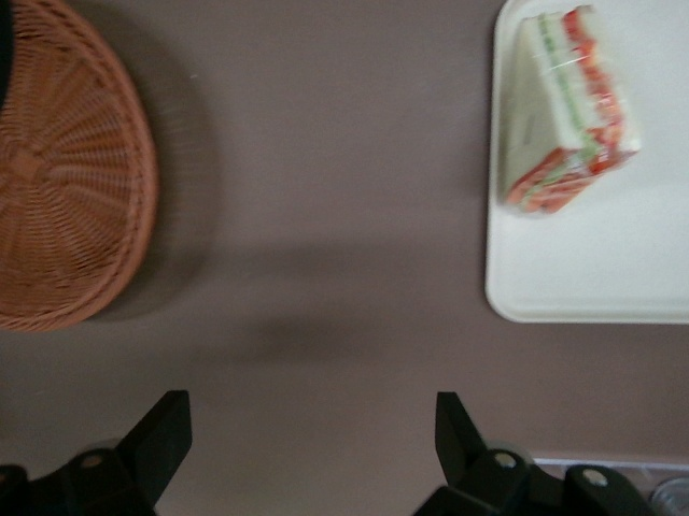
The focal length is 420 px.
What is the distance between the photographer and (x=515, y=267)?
355mm

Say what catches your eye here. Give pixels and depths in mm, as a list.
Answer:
- tray (603, 270): 344 mm

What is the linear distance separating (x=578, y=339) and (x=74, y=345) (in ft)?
1.623

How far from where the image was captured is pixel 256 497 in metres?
0.450

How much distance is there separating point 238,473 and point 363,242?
28.7 cm

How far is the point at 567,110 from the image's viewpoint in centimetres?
25.6

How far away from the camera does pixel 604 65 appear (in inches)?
10.27

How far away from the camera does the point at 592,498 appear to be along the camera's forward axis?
90 millimetres

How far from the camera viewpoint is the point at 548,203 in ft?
1.066

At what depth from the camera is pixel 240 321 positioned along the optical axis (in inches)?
15.91

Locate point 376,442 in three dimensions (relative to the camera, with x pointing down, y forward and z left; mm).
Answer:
(179, 415, -29)

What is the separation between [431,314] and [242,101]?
0.249 m

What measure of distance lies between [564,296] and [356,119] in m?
0.231

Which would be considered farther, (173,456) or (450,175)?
(450,175)

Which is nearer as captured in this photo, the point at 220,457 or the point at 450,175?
the point at 450,175

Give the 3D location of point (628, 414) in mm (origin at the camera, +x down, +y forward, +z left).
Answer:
(136, 375, -254)

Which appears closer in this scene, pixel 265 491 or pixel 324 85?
pixel 324 85

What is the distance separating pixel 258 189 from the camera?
37.3cm
